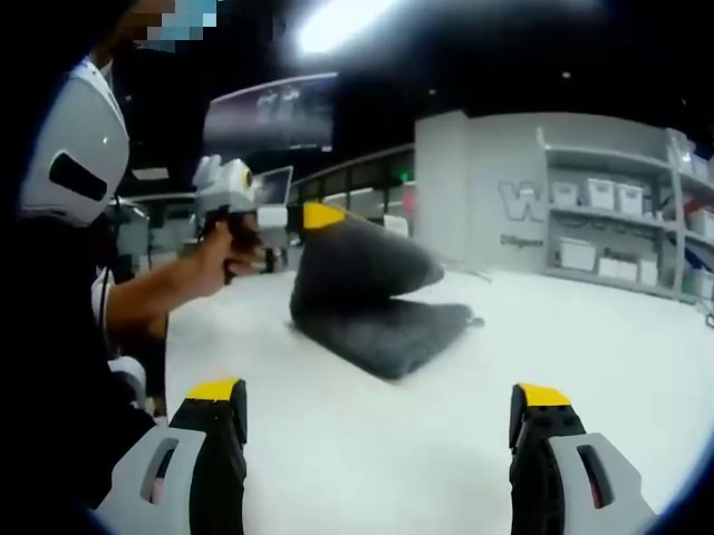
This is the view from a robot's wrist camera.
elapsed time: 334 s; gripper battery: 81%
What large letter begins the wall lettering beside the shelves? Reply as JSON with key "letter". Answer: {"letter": "W"}
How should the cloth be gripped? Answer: Pinch an edge or corner of the cloth firmly between the gripper's fingers, then lift it gently.
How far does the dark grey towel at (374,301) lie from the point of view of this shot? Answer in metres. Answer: 0.360
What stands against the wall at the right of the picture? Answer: Shelves holding white bins
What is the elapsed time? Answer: 334 s
